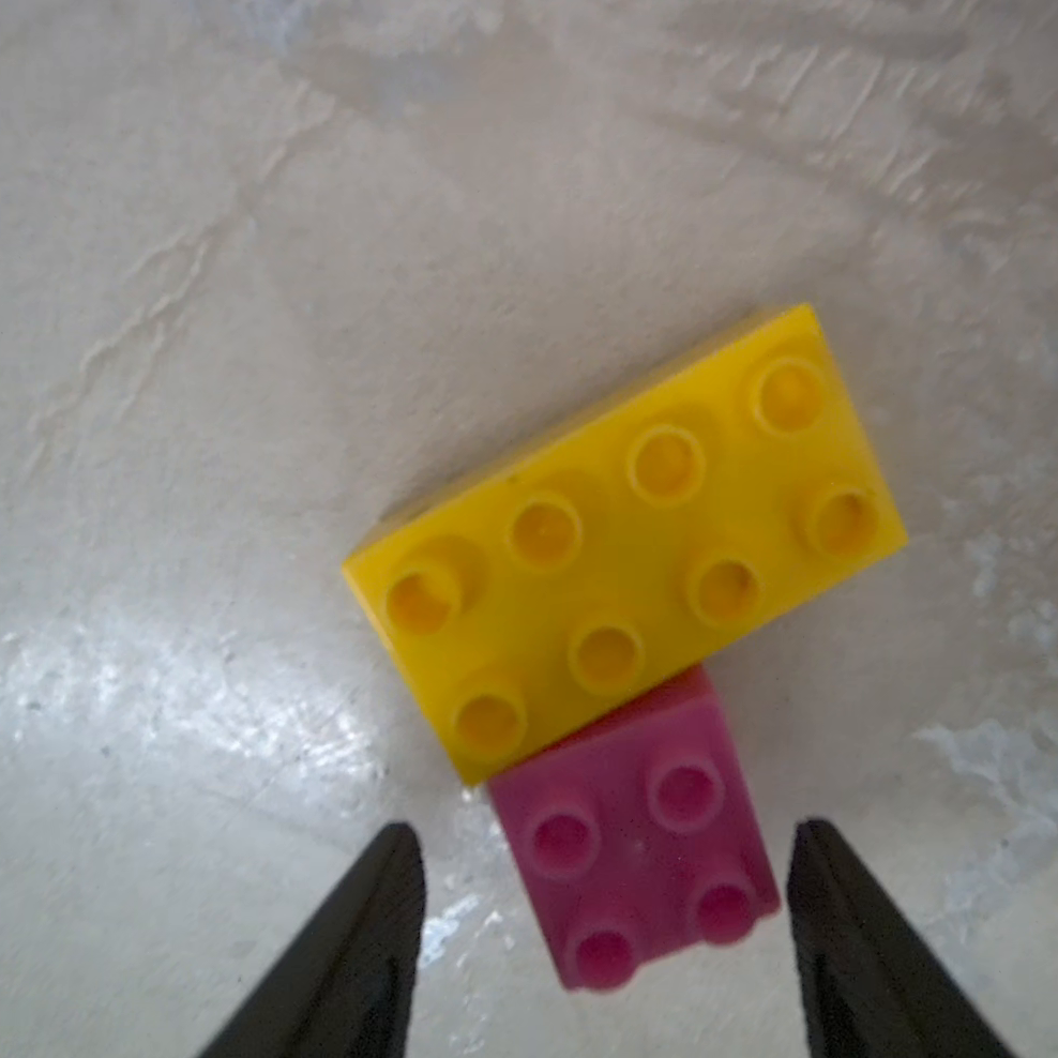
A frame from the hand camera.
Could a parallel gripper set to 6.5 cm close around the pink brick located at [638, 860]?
yes

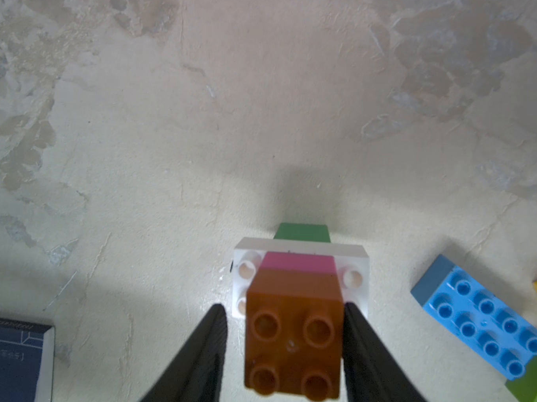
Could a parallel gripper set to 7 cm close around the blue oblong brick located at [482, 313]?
yes

